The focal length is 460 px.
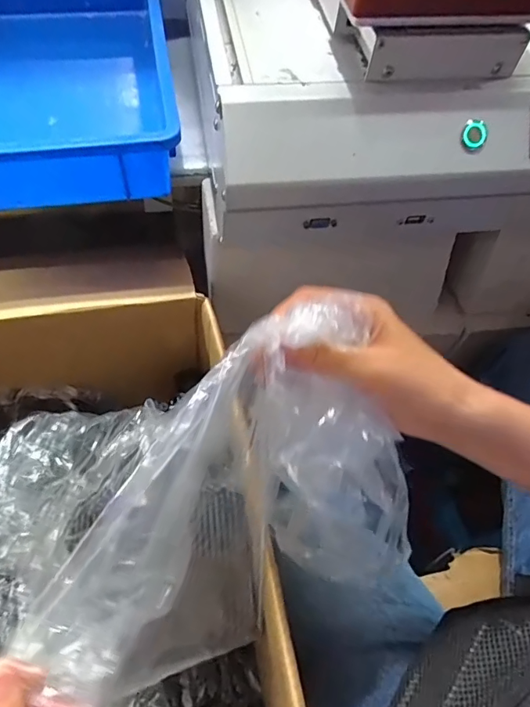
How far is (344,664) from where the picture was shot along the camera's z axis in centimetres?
42.5

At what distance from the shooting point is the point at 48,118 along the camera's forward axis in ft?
1.818

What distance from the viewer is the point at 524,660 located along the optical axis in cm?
33.4

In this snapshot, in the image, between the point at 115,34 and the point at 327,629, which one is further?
the point at 115,34

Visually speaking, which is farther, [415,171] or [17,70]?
[17,70]

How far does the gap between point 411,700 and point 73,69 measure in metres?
0.784

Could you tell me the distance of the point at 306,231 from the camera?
1.378 feet

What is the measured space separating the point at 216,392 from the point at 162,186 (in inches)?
11.89

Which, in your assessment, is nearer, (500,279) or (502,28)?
(502,28)

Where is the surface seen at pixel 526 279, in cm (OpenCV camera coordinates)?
(34.2, -9.5, 62.8)

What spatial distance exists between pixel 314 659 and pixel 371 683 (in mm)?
58

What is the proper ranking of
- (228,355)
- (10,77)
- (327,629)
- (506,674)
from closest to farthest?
1. (228,355)
2. (506,674)
3. (327,629)
4. (10,77)

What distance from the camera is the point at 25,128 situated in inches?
21.62

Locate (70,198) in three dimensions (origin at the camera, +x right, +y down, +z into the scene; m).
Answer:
(-0.199, -0.157, 0.463)

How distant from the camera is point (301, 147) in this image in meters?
0.350

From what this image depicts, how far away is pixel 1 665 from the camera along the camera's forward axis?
206mm

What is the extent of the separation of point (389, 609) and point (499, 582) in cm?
17.5

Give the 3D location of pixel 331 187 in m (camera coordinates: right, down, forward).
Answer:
(0.050, -0.129, 0.367)

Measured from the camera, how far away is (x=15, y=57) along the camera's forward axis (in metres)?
0.608

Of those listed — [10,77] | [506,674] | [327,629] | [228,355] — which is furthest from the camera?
[10,77]

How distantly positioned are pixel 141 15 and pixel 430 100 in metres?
0.478

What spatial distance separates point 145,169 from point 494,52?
305 millimetres

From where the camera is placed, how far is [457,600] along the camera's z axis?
54.1 centimetres
